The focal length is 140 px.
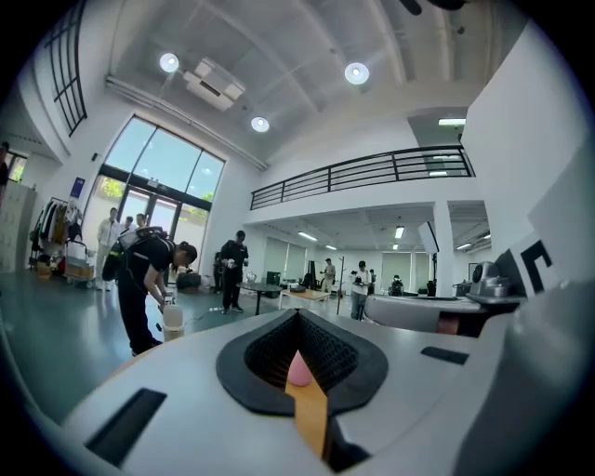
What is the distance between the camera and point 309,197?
3084 mm

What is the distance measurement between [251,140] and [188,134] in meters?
2.09

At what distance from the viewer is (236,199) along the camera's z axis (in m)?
4.21

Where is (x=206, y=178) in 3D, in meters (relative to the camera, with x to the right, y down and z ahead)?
(-2.700, -1.863, 3.637)

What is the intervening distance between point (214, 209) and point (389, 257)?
680.5cm

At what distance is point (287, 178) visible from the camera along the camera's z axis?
12.719 ft

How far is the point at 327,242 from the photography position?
548.7 centimetres

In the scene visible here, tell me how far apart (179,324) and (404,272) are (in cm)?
690.5

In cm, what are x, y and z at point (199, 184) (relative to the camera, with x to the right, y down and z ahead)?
(-282.4, -160.9, 348.0)

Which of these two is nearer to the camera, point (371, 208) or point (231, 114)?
point (371, 208)

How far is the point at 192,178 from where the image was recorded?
3318mm

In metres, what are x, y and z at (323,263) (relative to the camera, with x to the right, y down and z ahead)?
(1.226, 1.109, 6.414)

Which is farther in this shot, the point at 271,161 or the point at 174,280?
the point at 271,161

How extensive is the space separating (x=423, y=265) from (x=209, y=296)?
781.6 cm

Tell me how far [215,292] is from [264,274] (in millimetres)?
1943

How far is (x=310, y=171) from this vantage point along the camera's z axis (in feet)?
11.03

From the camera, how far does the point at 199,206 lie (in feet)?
11.49

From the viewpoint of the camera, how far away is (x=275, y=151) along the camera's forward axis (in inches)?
169.10

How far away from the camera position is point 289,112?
3408 mm

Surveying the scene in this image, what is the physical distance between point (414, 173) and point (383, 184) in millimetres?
708
